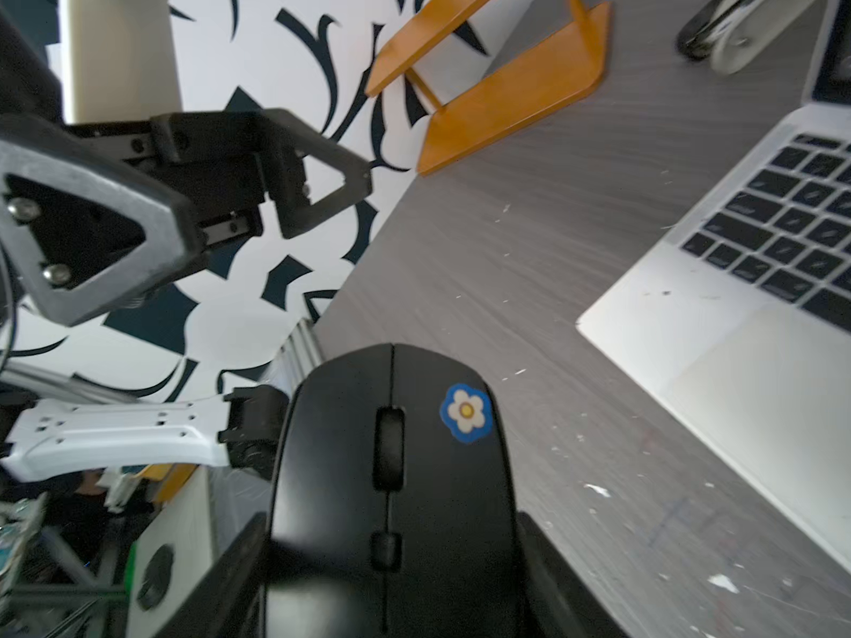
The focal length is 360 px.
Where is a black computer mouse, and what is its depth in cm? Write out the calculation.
Position in the image: (396, 548)
Opposite edges: (273, 494), (513, 494)
Apparent size = 513 - 273 = 240 px
Physical size ≈ 5.3 cm
Distance from the camera = focal length * physical size / apparent size = 360 * 5.3 / 240 = 8.0 cm
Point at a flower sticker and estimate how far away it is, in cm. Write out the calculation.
Position in the image: (467, 417)
Opposite edges: (442, 403), (492, 425)
Apparent size = sqrt((492 - 442)^2 + (425 - 403)^2) = 55 px
Physical size ≈ 1.3 cm
Distance from the camera = focal length * physical size / apparent size = 360 * 1.3 / 55 = 8.5 cm
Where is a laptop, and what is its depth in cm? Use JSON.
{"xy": [768, 320], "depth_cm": 23.5}
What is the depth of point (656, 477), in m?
0.248
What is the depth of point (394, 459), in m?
0.082
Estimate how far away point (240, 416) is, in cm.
40.4
